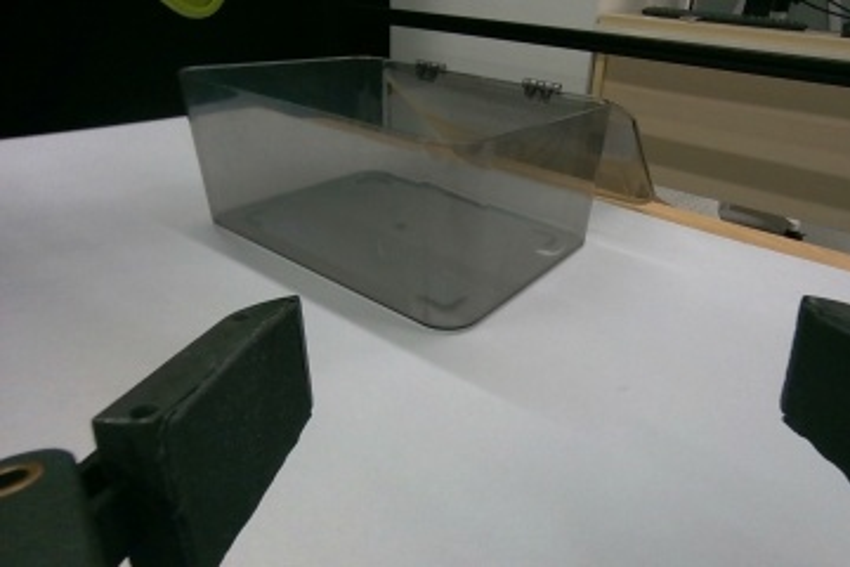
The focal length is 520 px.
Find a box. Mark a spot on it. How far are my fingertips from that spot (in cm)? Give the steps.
Where the fingertips would meet: at (540, 312), depth: about 11.2 cm
Box: at (402, 178), depth: about 23.1 cm
Forward = object depth - fingertip depth = 23.1 - 11.2 = 11.9 cm
Right of the fingertips: about -5.2 cm
Down from the fingertips: about -5.3 cm
Distance = sqrt(forward^2 + right^2 + down^2) = sqrt(11.9^2 + (-5.2)^2 + (-5.3)^2) = 14.0 cm
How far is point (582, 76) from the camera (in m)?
1.440
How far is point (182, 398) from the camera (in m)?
0.060
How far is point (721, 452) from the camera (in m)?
0.206
